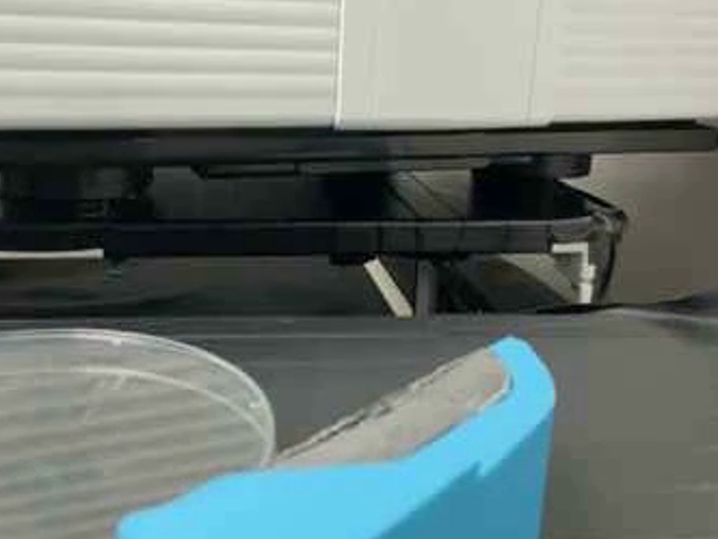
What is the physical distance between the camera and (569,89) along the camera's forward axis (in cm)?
32.3

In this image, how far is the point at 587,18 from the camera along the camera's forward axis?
0.316 metres

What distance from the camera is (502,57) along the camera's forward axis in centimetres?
31.2

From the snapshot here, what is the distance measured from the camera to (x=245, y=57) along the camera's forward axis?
29.0 cm

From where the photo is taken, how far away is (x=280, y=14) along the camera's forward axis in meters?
0.288

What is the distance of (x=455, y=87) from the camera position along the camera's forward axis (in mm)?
312

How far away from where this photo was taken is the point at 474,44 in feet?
1.011

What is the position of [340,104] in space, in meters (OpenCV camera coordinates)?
(-0.006, -0.051, 0.304)

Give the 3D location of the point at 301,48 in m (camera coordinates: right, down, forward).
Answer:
(-0.017, -0.067, 0.294)

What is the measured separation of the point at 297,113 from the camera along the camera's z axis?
301 millimetres

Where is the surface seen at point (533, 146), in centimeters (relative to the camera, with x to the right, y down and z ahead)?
(6.0, -4.2, 33.2)

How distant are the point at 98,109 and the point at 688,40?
0.196m

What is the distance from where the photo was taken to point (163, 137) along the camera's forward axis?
0.299 metres

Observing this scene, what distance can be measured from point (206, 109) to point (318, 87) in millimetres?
35
